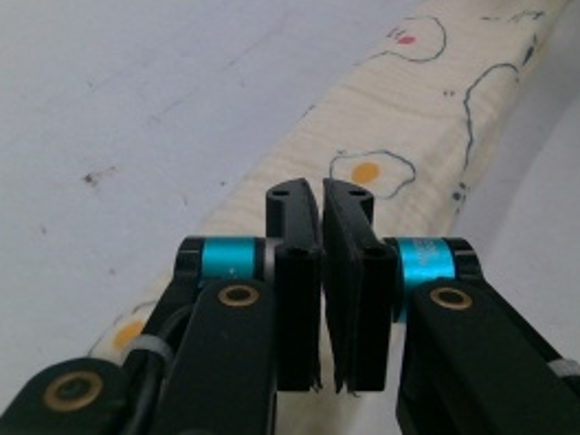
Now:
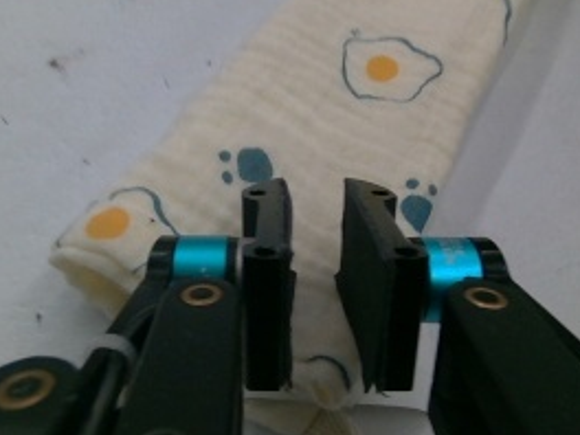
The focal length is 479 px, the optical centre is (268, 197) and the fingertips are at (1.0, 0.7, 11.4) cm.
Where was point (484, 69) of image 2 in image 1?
[446, 185]
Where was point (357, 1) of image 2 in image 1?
[341, 128]
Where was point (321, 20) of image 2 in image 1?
[310, 147]
